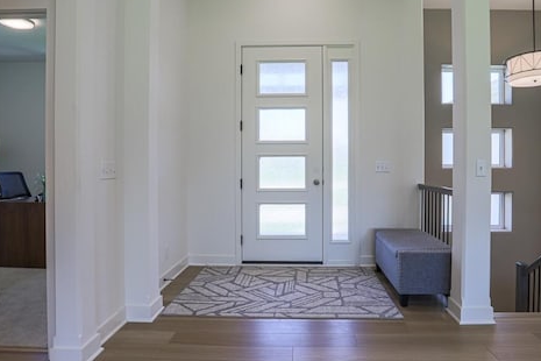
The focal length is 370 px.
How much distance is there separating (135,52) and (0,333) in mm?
2121

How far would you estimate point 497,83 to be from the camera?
16.7ft

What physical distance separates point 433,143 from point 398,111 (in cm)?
133

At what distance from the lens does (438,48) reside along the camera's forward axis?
16.0ft

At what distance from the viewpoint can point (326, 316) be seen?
9.11 feet

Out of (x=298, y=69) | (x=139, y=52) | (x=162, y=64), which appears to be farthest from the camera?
(x=298, y=69)

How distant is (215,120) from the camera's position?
4.13m

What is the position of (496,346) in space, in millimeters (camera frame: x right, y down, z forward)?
(1401, 1025, 2261)

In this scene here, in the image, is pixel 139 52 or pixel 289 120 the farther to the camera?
pixel 289 120

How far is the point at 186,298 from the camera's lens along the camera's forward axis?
317 centimetres

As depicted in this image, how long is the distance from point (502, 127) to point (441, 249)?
10.1 feet

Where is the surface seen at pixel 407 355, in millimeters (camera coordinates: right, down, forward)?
(815, 1032, 2191)

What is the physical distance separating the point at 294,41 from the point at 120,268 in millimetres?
2836

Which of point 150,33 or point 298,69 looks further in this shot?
point 298,69

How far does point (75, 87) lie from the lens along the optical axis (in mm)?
2101

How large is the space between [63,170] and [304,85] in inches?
104

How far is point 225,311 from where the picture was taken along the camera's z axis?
2.90m

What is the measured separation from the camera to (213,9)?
406 centimetres

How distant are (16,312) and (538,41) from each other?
6.73 meters

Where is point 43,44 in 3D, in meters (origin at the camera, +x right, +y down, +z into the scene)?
(-3.41, -2.06, 5.71)

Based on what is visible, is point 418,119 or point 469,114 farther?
point 418,119

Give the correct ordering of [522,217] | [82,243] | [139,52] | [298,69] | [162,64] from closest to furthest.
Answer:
[82,243], [139,52], [162,64], [298,69], [522,217]

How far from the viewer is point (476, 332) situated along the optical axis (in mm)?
2450
